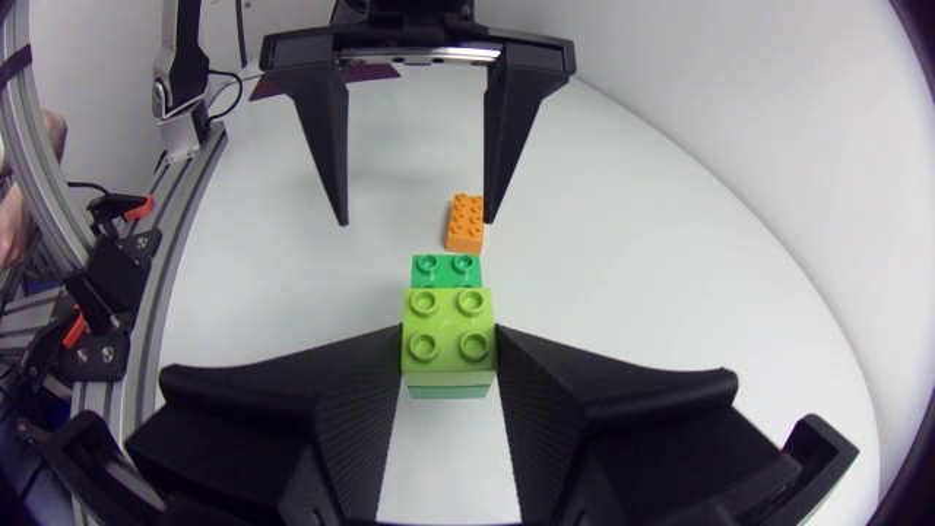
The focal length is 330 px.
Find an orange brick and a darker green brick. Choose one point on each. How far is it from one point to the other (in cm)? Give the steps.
Orange brick: pixel (465, 224), depth ≈ 30.1 cm
Darker green brick: pixel (441, 271), depth ≈ 14.7 cm
Offset in the image plane ≈ 3.4 cm
Depth offset = 30.1 − 14.7 = 15.4 cm
Straight-line distance = √(offset in the image plane² + depth offset²) = √(3.4² + 15.4²) = 15.8 cm
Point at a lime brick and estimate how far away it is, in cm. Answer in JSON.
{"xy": [450, 332], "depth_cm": 11.5}
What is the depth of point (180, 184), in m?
0.289
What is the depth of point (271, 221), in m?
0.310
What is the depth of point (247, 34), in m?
1.910
